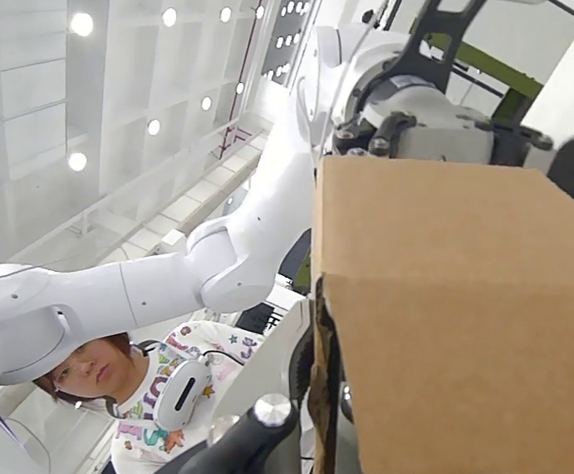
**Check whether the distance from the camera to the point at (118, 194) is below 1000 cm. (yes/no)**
Yes

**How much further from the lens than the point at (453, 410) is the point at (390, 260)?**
Approximately 2.2 cm

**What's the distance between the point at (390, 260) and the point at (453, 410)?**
Approximately 3.5 cm

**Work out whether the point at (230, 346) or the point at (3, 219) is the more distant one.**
The point at (3, 219)

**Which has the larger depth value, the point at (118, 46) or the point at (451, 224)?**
The point at (118, 46)

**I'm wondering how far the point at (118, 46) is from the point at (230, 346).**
Approximately 481.6 cm

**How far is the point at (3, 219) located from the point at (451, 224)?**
Approximately 521.1 cm

